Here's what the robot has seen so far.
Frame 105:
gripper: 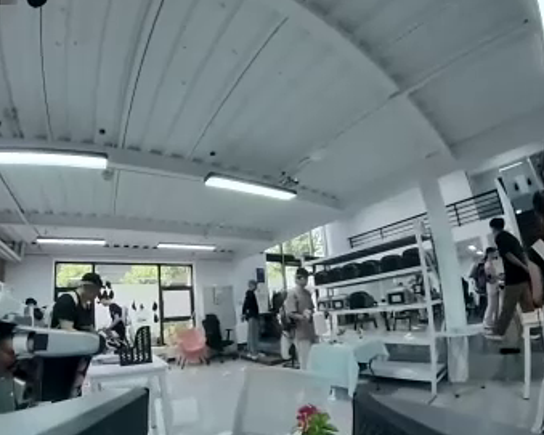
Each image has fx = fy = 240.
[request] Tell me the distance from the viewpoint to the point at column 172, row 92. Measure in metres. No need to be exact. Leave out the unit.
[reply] 1.9
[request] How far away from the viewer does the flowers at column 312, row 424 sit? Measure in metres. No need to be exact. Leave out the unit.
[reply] 0.4
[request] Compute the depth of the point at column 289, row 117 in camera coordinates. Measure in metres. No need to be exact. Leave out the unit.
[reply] 2.4
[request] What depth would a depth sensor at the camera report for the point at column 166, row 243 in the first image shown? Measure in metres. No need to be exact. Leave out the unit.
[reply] 4.6
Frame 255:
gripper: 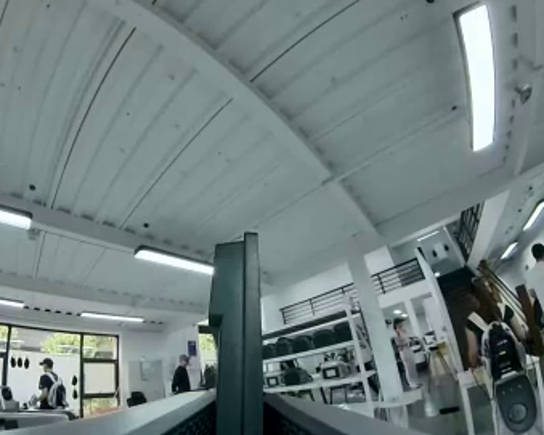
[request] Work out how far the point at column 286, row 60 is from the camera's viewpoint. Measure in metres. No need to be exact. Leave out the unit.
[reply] 1.5
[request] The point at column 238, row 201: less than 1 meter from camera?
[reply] no
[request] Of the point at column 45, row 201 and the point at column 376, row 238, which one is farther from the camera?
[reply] point at column 376, row 238
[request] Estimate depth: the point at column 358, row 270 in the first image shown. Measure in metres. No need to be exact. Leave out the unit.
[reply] 3.3
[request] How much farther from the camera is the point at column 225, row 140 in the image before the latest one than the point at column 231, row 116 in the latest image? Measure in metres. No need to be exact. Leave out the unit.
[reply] 0.9
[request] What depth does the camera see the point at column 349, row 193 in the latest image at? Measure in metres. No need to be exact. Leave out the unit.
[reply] 2.4
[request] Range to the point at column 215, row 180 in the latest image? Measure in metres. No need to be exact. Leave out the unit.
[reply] 2.2
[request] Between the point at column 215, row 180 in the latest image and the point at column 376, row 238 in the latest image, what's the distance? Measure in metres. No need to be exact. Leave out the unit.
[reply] 2.4
